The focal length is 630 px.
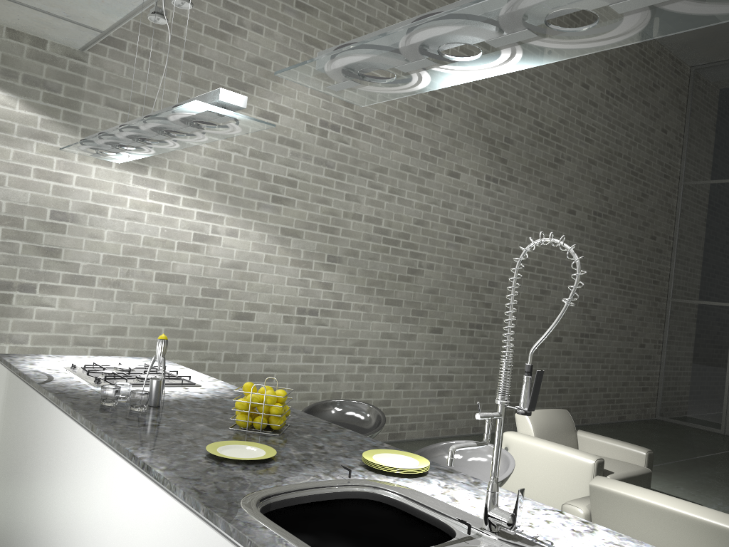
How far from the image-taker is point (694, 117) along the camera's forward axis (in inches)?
418

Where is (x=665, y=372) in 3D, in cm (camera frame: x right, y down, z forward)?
(502, 164, 1052)

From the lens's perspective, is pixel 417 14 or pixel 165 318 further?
pixel 417 14

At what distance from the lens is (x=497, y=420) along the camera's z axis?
156 cm

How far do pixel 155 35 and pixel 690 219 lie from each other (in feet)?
29.8

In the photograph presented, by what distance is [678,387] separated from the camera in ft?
33.9

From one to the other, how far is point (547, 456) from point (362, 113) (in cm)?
354

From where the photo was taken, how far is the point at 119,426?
2.13 meters

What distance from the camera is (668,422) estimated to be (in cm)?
1035

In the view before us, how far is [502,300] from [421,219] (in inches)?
67.4

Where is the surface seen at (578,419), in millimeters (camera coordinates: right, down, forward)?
(3054, 2088, 9012)

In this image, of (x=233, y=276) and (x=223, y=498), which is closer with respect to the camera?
(x=223, y=498)

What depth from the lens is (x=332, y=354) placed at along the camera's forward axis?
608 centimetres

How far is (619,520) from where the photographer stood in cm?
321

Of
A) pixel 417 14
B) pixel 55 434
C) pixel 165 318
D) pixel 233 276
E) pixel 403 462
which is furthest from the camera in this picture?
pixel 417 14

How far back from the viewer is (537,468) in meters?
4.86

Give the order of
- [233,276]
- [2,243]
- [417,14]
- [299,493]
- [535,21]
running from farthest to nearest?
[417,14] → [233,276] → [2,243] → [299,493] → [535,21]

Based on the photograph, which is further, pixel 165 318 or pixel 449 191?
pixel 449 191

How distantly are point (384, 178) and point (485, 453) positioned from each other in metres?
4.05

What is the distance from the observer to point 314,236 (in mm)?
5862

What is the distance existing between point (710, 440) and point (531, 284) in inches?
148

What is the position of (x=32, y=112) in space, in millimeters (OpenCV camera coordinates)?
(-2257, -1091, 4290)

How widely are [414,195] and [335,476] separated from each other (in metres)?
5.07
